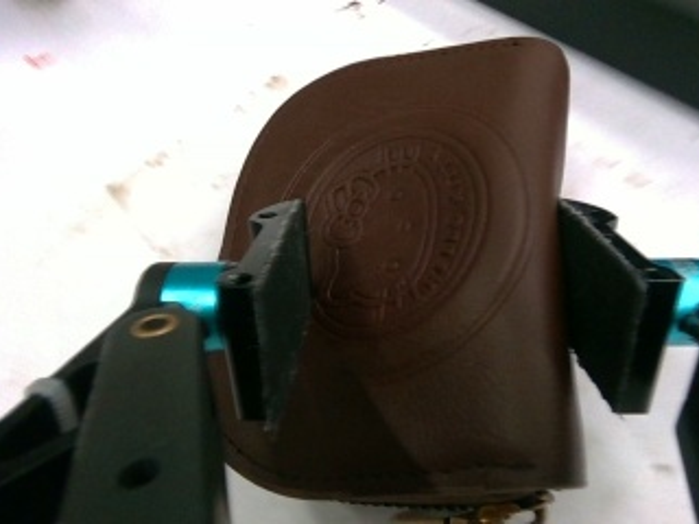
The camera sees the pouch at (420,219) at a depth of 9.8 centimeters.
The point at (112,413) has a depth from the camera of 5.5 centimeters.
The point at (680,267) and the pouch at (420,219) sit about 4.7 centimeters from each other.
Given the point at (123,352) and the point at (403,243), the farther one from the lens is the point at (403,243).
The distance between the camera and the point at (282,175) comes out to 12.2 centimeters.
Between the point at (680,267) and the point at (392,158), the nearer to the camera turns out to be the point at (680,267).
